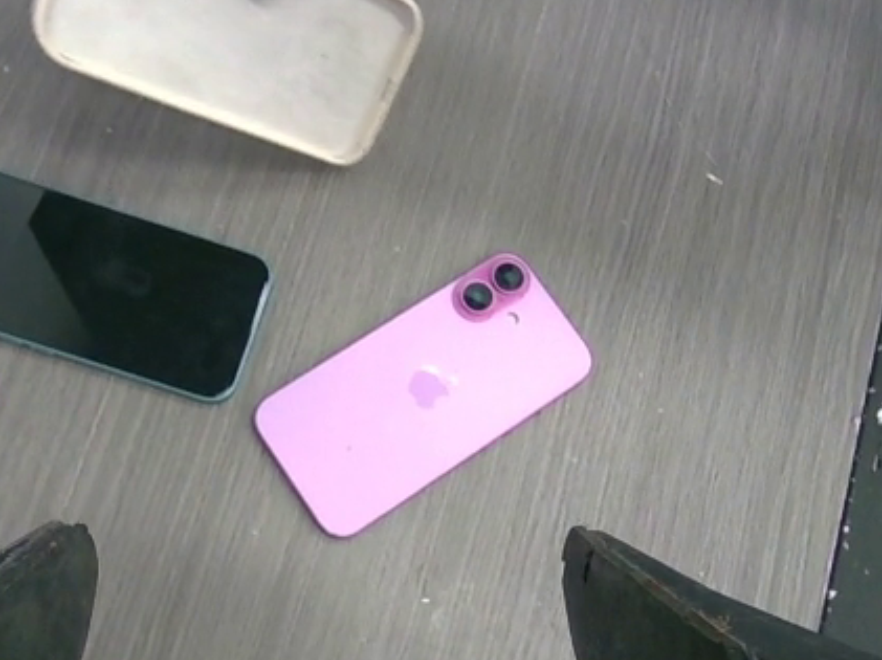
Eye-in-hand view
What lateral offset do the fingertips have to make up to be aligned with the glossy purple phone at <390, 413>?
right by 23 millimetres
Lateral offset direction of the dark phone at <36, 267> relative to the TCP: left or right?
left
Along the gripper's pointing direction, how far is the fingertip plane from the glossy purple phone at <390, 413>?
158 millimetres
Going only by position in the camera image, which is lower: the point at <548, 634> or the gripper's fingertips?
the point at <548, 634>
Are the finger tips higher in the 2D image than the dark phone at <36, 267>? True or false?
false
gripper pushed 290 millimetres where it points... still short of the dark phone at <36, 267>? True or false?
false
